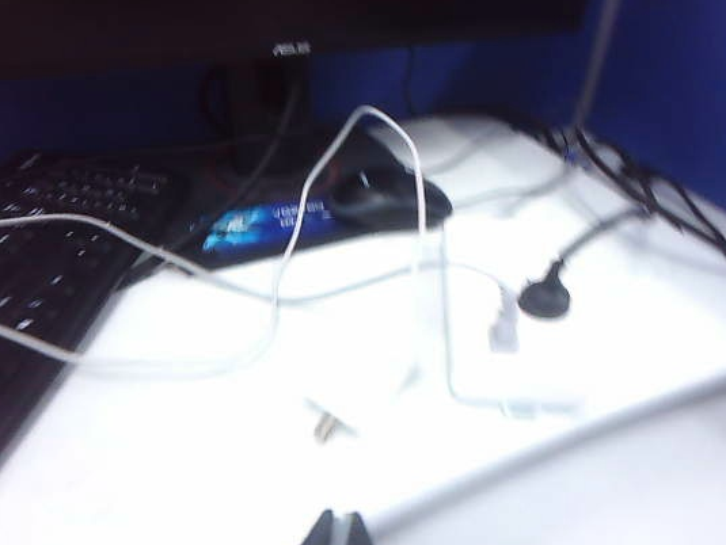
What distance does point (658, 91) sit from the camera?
0.75m

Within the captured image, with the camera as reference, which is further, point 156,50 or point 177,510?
point 156,50

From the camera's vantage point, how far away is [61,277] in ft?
1.40

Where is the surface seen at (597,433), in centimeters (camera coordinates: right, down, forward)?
(16.6, 11.4, 42.6)

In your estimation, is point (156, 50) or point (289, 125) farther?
point (289, 125)

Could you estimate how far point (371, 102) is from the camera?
2.297ft

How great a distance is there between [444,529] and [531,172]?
408 millimetres

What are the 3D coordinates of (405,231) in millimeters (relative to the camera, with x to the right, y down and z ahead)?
(37, -36, 539)

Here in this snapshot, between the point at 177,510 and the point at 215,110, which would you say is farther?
the point at 215,110

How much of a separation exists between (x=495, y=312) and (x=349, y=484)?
0.518ft

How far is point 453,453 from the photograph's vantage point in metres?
0.35

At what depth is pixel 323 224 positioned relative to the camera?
533mm

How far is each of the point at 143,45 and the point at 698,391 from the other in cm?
45.6

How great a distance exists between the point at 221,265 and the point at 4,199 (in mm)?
173

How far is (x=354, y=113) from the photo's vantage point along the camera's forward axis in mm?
695

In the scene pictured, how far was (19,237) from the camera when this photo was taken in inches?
17.94

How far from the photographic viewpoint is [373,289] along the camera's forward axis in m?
0.48
